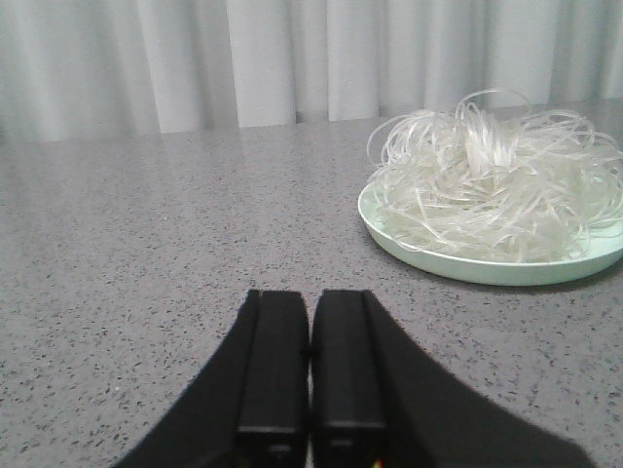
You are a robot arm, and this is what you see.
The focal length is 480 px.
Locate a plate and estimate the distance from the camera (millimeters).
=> x=458, y=266, 269 mm
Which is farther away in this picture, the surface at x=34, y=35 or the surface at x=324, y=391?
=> surface at x=34, y=35
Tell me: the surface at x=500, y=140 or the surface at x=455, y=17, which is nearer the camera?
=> surface at x=500, y=140
